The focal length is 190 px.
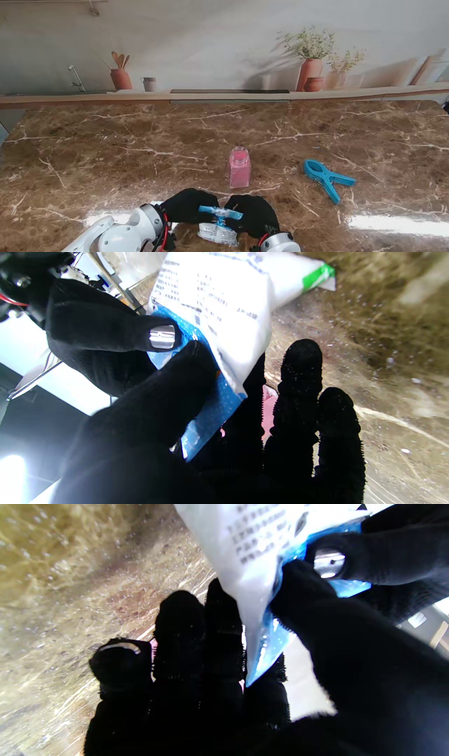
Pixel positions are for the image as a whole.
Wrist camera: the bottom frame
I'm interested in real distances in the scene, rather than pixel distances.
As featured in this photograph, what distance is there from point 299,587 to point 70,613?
0.347ft

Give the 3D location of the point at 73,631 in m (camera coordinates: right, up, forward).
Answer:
(-0.080, -0.001, 0.105)

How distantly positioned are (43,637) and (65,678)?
62mm

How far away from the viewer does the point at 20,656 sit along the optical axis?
9.1 cm

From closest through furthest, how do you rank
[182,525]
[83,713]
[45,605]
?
[45,605] → [182,525] → [83,713]

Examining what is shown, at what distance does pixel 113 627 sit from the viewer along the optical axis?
0.430 ft

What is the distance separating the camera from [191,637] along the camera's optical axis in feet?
0.25

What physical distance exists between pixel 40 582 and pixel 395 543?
0.472ft

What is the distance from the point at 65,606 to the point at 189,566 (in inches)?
3.14

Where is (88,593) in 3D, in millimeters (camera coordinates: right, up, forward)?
(-62, 17, 92)

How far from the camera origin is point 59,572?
0.07 m

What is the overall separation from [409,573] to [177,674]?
11.1cm

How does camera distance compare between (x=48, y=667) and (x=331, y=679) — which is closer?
(x=331, y=679)

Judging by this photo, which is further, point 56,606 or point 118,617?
point 118,617

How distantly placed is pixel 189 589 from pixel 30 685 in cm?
12.7

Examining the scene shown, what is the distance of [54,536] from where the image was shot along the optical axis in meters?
0.06

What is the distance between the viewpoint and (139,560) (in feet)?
0.33

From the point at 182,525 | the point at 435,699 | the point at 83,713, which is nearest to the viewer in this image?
the point at 435,699

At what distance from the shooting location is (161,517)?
88mm

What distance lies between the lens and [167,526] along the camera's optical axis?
95 millimetres

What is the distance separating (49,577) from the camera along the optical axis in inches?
2.83

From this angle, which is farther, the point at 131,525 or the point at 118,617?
the point at 118,617

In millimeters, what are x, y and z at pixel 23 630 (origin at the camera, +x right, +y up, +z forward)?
(-84, -1, 82)
